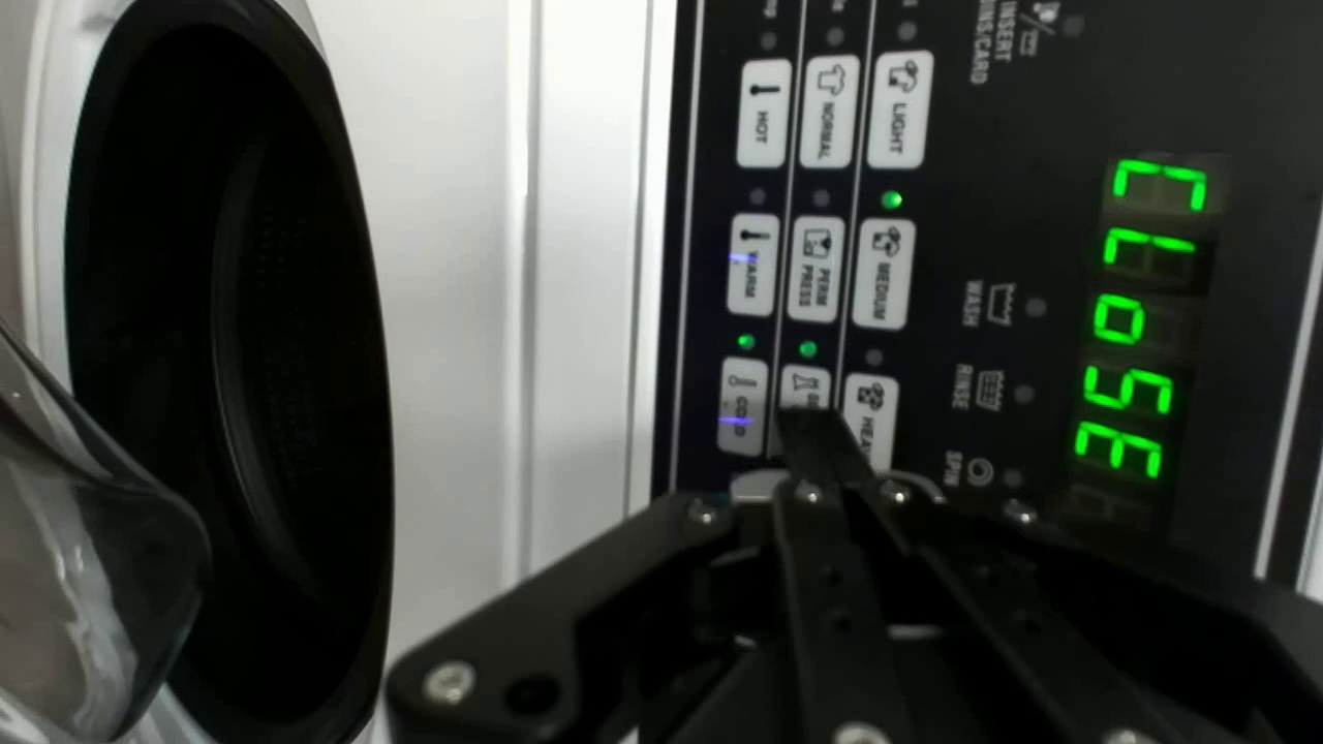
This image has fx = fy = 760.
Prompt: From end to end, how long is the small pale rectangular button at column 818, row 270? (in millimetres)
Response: around 26 millimetres

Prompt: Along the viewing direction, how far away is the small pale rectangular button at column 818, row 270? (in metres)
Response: around 0.186 metres

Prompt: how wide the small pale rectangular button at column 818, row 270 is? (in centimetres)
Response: around 1.2 centimetres

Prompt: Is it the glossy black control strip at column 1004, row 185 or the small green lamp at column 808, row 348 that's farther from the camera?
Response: the small green lamp

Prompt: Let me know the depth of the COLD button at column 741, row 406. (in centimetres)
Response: around 20.0 centimetres

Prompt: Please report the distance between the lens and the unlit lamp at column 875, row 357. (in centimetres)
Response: around 18.0 centimetres

